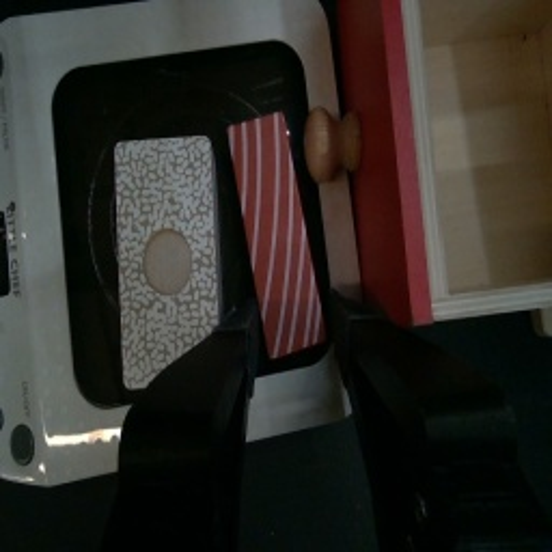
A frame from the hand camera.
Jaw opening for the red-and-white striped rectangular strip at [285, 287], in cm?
roughly 2.5cm

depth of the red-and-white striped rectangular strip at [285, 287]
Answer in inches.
The camera is 5.7in from the red-and-white striped rectangular strip at [285, 287].

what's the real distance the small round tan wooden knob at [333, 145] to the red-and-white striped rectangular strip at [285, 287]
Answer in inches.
Around 1.9in.

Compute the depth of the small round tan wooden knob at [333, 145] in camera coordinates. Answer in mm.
141mm, roughly.

